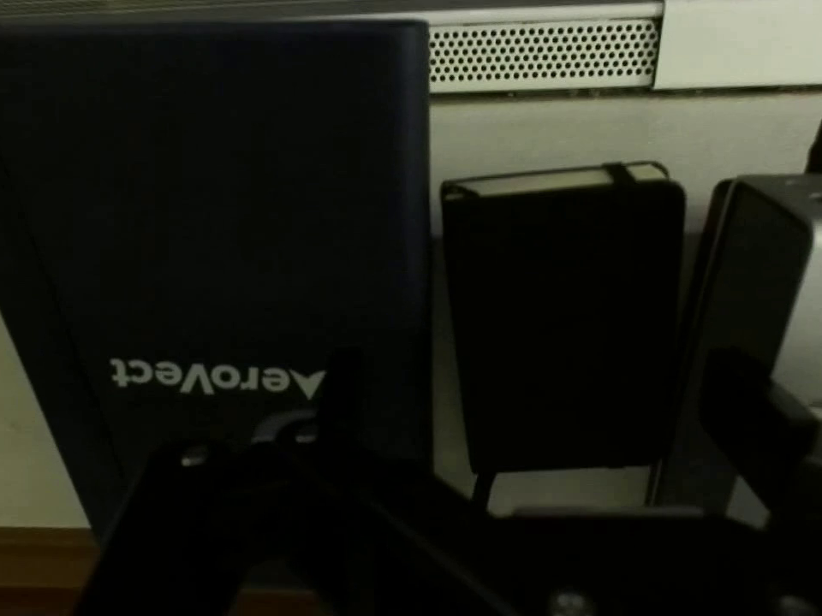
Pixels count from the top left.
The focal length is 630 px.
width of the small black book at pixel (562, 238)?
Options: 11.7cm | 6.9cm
6.9cm
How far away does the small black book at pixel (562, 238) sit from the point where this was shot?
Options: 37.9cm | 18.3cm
18.3cm
